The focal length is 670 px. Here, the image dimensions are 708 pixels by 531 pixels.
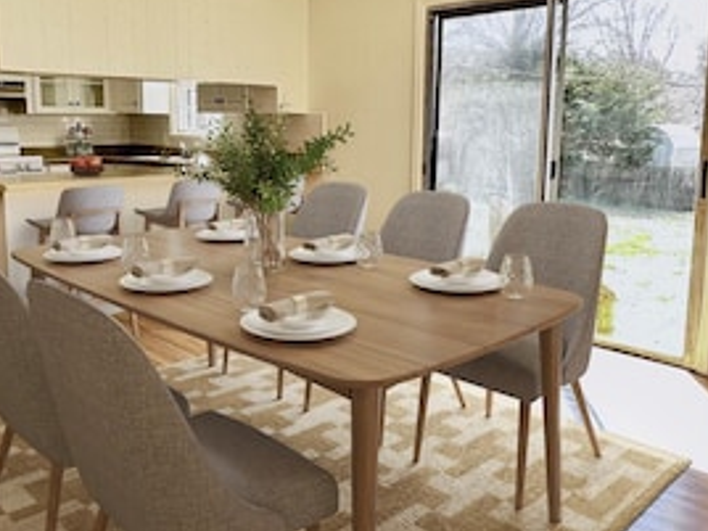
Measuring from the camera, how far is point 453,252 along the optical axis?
290 cm

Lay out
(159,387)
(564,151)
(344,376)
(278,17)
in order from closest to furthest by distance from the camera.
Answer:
(159,387)
(344,376)
(564,151)
(278,17)

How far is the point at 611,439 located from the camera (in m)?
2.75

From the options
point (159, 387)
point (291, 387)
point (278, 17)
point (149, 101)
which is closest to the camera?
point (159, 387)

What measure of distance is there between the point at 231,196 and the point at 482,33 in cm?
255

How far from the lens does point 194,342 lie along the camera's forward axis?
3814mm

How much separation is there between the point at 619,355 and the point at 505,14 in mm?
2089

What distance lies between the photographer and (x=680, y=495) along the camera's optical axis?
240 centimetres

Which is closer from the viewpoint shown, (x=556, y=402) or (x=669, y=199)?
(x=556, y=402)

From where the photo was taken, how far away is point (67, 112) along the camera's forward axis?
240 inches

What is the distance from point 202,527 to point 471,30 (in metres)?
3.67

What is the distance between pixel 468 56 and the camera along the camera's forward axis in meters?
4.23

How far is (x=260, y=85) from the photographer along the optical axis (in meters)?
5.02

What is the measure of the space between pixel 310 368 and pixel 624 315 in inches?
111

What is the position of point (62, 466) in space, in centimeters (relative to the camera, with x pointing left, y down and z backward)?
(73, 49, -171)

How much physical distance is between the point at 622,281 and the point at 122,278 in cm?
277

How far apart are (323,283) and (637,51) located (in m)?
2.39

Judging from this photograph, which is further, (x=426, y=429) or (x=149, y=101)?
(x=149, y=101)

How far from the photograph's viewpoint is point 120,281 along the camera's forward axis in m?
2.11

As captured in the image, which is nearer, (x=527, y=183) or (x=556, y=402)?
(x=556, y=402)

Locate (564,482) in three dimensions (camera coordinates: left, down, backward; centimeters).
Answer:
(-73, 74, -244)

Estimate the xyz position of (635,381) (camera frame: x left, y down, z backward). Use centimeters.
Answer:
(-136, 55, -337)

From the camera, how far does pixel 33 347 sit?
1562 millimetres
